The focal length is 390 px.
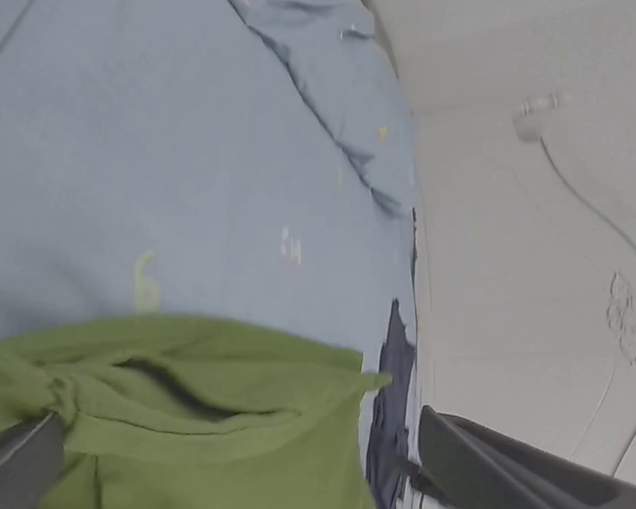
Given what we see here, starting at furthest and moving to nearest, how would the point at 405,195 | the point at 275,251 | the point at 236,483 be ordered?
the point at 405,195, the point at 275,251, the point at 236,483

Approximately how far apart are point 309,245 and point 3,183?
0.336m

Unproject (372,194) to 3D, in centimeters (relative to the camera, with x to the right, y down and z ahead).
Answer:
(10.8, -11.6, 76.6)

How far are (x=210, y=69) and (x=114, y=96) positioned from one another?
0.122 meters

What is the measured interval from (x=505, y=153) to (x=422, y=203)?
309 mm

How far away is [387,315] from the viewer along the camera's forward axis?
76.5 cm

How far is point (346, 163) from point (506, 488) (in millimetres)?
609

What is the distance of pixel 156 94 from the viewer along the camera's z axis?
232mm

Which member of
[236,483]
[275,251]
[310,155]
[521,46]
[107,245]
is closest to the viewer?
[107,245]

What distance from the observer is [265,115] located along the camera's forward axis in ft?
1.259

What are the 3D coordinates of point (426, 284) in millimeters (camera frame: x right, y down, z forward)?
(309, 85, 1114)

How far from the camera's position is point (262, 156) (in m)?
0.365

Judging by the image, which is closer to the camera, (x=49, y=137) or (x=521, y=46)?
(x=49, y=137)

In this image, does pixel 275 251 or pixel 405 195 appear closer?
pixel 275 251

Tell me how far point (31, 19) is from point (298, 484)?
387 millimetres

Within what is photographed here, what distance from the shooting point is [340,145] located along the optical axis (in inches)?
24.33

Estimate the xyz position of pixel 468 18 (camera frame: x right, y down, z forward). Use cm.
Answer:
(66.6, -96.3, 144.1)

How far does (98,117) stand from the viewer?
185 millimetres

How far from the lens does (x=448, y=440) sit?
8.6cm

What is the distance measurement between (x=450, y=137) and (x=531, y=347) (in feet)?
2.322

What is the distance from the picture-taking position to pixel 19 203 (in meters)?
0.139

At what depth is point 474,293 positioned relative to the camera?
1.052 metres

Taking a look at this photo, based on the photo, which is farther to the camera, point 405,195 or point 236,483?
point 405,195
